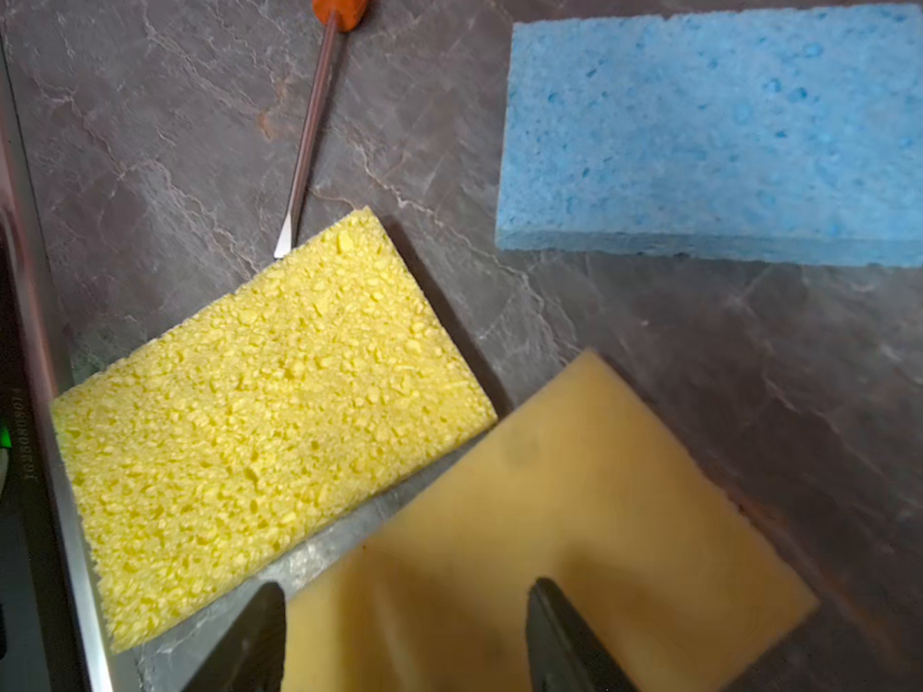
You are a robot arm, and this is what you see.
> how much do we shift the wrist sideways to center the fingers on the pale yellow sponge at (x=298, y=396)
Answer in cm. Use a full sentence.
For the fingers to line up with the pale yellow sponge at (x=298, y=396), the hand should shift 2.8 cm left.
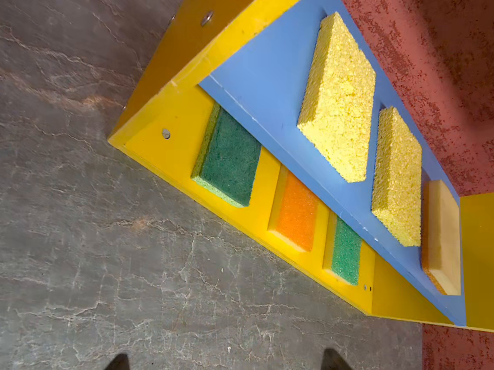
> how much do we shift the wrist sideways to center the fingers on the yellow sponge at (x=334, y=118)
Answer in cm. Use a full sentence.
For the fingers to line up with the yellow sponge at (x=334, y=118), the hand should shift 8.6 cm right.
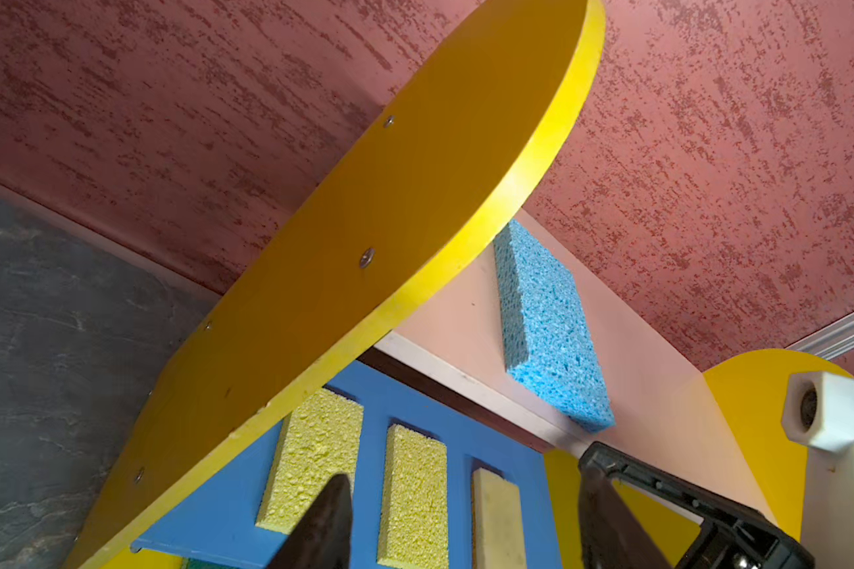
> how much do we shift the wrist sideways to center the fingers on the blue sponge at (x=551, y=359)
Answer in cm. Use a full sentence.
For the fingers to line up with the blue sponge at (x=551, y=359), the hand should shift 4.8 cm right.
